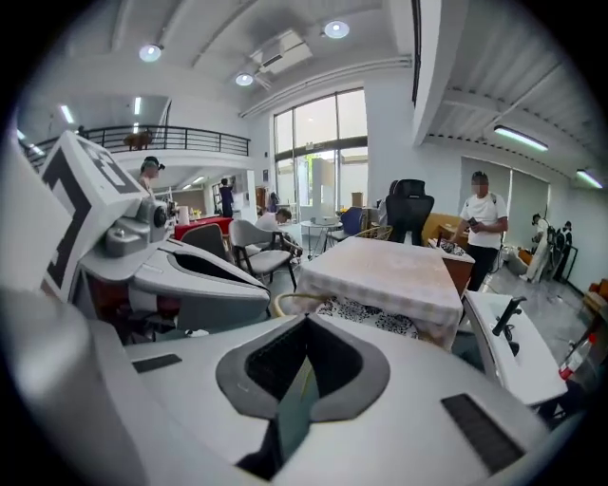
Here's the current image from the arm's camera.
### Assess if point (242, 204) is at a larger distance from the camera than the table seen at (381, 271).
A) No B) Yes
B)

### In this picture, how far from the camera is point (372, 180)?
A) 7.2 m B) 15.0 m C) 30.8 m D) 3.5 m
D)

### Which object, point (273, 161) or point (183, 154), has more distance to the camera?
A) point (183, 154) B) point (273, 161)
B)

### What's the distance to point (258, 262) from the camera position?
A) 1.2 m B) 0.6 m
A)

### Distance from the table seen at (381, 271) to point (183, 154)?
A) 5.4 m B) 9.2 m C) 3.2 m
A)

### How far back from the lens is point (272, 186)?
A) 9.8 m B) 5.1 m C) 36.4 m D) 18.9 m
B)

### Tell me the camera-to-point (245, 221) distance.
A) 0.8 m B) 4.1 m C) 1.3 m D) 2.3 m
C)

